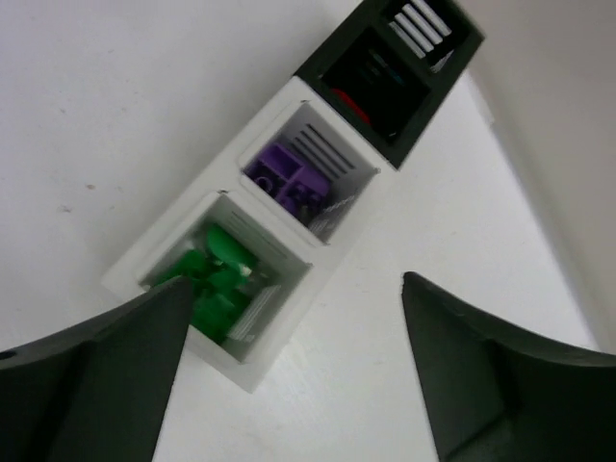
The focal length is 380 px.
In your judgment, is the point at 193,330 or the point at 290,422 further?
the point at 290,422

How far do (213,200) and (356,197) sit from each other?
0.104 meters

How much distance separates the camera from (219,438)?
0.330 metres

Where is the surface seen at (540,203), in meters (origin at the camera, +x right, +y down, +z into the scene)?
(0.340, -0.045, 0.556)

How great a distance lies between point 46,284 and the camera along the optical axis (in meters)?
0.299

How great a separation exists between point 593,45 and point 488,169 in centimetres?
17.5

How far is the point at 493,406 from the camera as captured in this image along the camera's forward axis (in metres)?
0.075

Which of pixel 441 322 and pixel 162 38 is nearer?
pixel 441 322

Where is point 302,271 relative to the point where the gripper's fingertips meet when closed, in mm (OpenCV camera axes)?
(0, 6, 106)

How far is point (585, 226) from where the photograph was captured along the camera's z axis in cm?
52.7

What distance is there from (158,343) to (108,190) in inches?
10.16

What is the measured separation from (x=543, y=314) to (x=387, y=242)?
10.38 inches

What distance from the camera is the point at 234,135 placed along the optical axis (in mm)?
381

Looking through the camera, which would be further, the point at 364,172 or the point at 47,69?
the point at 47,69

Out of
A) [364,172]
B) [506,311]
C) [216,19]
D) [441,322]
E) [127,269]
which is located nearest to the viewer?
[441,322]

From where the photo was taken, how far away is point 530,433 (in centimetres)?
6.4

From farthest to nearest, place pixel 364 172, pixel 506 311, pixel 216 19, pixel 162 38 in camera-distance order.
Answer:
pixel 506 311, pixel 216 19, pixel 162 38, pixel 364 172

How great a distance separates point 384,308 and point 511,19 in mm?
411

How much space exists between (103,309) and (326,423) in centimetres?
23.1

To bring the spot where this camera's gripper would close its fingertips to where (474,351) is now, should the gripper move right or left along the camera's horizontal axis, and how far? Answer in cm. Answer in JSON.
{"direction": "right", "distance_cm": 4.1}

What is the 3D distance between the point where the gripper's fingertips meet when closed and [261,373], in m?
0.101

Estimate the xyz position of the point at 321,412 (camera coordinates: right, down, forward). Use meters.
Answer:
(0.012, 0.174, 0.369)

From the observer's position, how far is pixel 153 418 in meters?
0.112

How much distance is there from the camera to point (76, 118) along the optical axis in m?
0.327

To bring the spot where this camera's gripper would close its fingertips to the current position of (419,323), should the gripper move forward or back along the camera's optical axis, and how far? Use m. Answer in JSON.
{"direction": "back", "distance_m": 0.024}

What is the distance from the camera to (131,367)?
0.098m

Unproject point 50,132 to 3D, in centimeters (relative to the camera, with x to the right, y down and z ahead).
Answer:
(-21.9, -8.6, 31.7)
